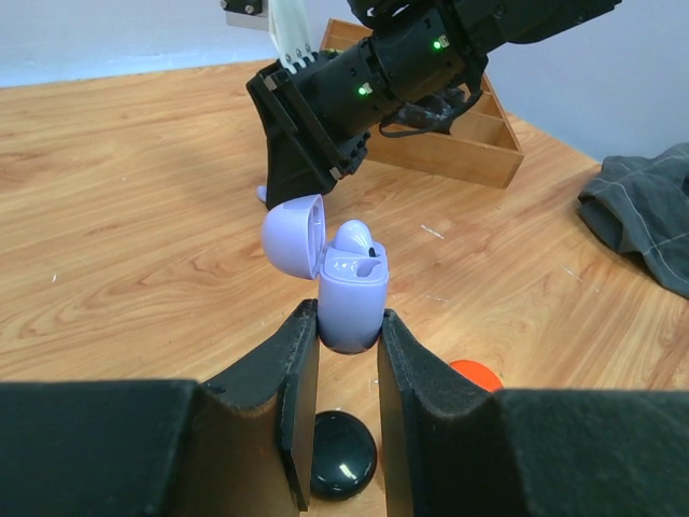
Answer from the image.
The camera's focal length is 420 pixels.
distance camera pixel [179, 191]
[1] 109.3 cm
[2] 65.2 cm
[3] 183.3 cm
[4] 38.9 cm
[4] 38.9 cm
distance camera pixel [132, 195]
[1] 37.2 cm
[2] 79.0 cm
[1] 37.2 cm
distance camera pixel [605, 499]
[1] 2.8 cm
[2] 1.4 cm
[1] 2.8 cm
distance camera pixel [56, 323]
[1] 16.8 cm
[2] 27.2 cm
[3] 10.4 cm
[2] 27.2 cm
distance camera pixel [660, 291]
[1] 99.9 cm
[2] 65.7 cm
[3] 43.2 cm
[3] 43.2 cm
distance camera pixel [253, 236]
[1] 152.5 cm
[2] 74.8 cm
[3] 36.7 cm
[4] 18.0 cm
[3] 36.7 cm
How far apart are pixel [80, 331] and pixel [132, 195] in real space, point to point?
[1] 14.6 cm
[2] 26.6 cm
[1] 14.6 cm
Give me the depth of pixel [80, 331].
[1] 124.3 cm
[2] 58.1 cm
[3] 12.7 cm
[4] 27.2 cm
[4] 27.2 cm
